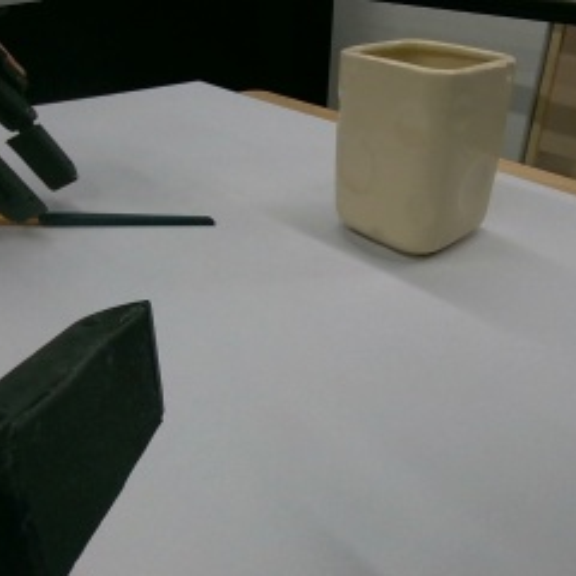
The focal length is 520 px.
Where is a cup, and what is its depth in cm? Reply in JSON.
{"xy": [423, 90], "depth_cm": 25.6}
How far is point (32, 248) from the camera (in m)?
0.303
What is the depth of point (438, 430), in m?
0.200
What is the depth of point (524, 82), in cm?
141.6
